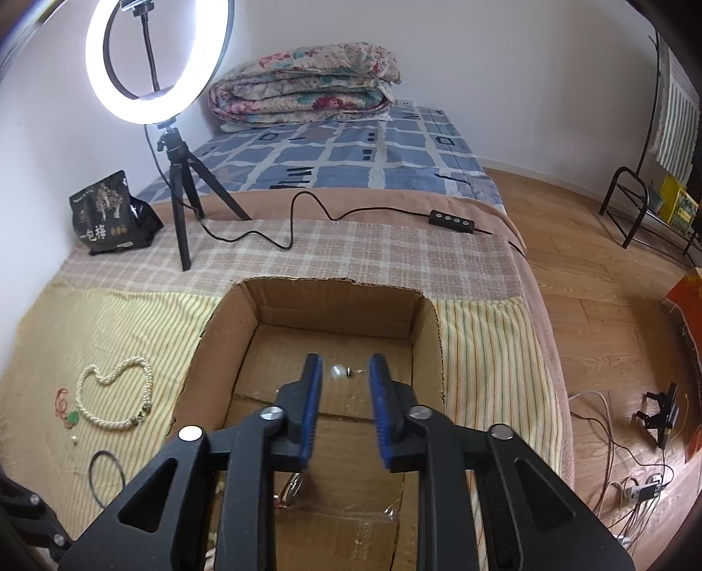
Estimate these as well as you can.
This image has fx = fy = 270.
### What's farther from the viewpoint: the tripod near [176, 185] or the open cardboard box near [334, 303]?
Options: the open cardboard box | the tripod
the tripod

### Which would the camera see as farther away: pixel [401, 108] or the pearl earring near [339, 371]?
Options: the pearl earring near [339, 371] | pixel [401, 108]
pixel [401, 108]

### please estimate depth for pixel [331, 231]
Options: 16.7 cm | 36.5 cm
36.5 cm

